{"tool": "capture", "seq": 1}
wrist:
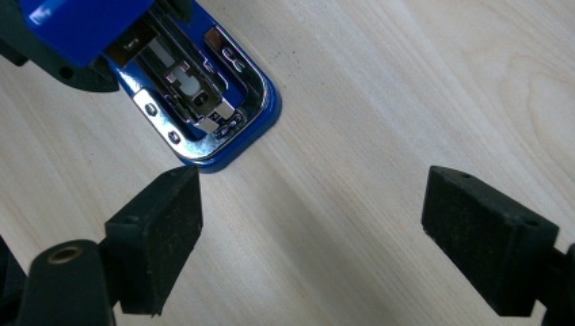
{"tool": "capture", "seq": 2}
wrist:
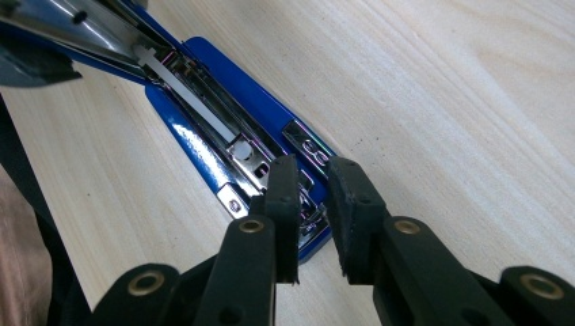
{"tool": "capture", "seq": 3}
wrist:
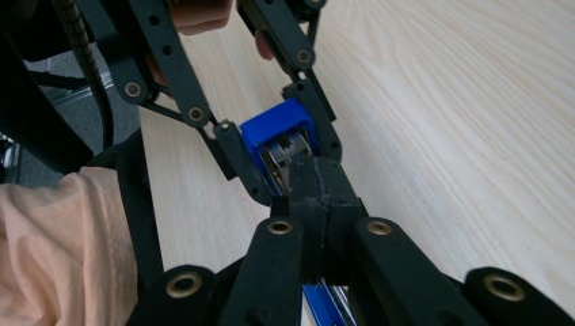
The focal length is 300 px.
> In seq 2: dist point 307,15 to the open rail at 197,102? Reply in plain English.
Point 307,15 and the open rail at 197,102 are 8 centimetres apart.
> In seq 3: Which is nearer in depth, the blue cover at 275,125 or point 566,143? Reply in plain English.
Measured from the camera, the closer of the blue cover at 275,125 and point 566,143 is the blue cover at 275,125.
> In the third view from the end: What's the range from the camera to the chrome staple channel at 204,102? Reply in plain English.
The depth of the chrome staple channel at 204,102 is 13 centimetres.
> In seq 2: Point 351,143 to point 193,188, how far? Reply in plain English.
The actual distance between point 351,143 and point 193,188 is close to 9 centimetres.
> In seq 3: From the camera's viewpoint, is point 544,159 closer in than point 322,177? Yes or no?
No
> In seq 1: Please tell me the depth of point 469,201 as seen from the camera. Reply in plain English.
The z-distance from the camera to point 469,201 is 7 centimetres.
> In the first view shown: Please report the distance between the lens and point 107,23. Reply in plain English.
The camera sees point 107,23 at a depth of 7 centimetres.
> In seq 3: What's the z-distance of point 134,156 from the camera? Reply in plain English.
The depth at point 134,156 is 28 centimetres.
